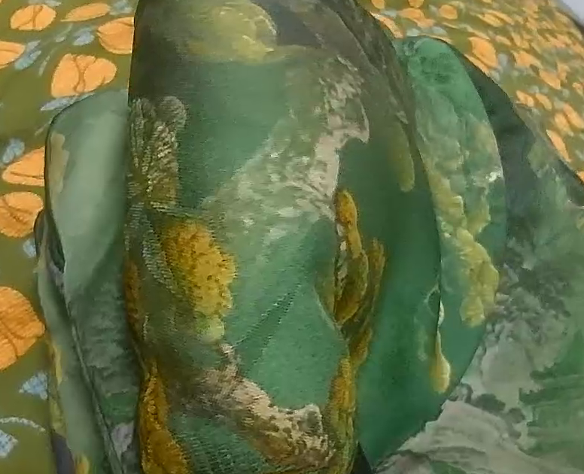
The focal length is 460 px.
more distant: the surface at (393, 304) or the surface at (259, 90): surface at (393, 304)
more distant: the surface at (75, 265) or the surface at (253, 290): surface at (75, 265)
more distant: the surface at (96, 377) or the surface at (13, 179): surface at (13, 179)
more distant: the surface at (44, 57) or the garment at (264, 256): surface at (44, 57)
Distance (the surface at (253, 290), the garment at (264, 256)) (inches): 0.2
3D distance between the surface at (96, 377) and the surface at (259, 90) (inches): 2.6
